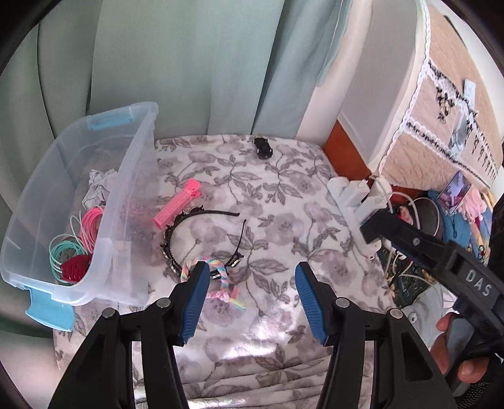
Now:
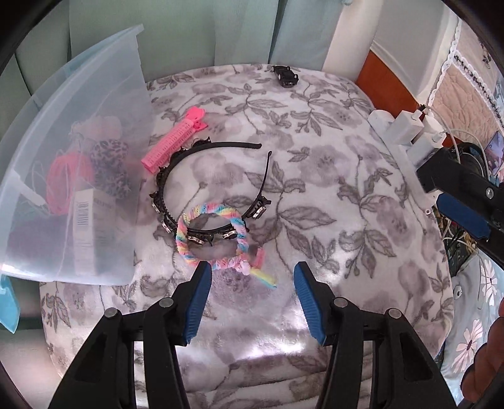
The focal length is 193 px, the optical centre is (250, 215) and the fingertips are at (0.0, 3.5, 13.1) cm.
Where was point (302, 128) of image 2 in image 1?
[270, 199]
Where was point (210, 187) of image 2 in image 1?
[203, 244]
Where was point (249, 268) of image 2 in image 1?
[228, 298]
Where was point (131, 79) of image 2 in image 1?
[146, 148]
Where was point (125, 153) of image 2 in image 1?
[143, 212]
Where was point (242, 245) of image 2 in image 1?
[224, 283]
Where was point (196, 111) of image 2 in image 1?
[193, 183]
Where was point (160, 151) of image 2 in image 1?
[167, 213]
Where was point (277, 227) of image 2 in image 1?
[247, 273]
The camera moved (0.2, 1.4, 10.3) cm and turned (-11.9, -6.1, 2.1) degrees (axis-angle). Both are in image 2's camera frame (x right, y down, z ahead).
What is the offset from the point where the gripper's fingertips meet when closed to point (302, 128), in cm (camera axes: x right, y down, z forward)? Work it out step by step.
Same point in image 1: (270, 199)
Lens distortion: too large to triangulate
Depth by eye ≈ 24.5 cm
Right of the camera ≈ 7.3 cm
Down from the camera ≈ -12.3 cm
Offset = (right, down, depth) − fingertips = (7.3, -12.3, 24.5) − (0.0, 3.5, 13.1) = (7.3, -15.8, 11.4) cm
Is that point where the fingertips would close? no
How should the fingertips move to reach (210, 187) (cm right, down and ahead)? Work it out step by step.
Same point in image 1: (203, 244)
Lens distortion: small
Without the rotation = (203, 244) rotated by (11.9, 6.1, -2.1) degrees = (225, 205)
Parallax in y = 205 − 187 = 18 px
Pixels from centre = 205 − 215 = -10 px
Depth = (focal length × move down − pixels from centre × move ahead) / parallax = (193 × 1.4 − (-10) × 10.3) / 18 = (270.2 − (-103)) / 18 = 373.2 / 18 = 20.7 cm
Right of the camera = (x − centre x) × depth / focal length = (210 − 250) × 20.7 / 193 = -4.3 cm
Down from the camera = (y − centre y) × depth / focal length = (187 − 215) × 20.7 / 193 = -3.0 cm
Offset = (right, down, depth) − fingertips = (-4.3, -3.0, 20.7) − (0.0, 3.5, 13.1) = (-4.3, -6.5, 7.6) cm
Is that point where the fingertips would close? no
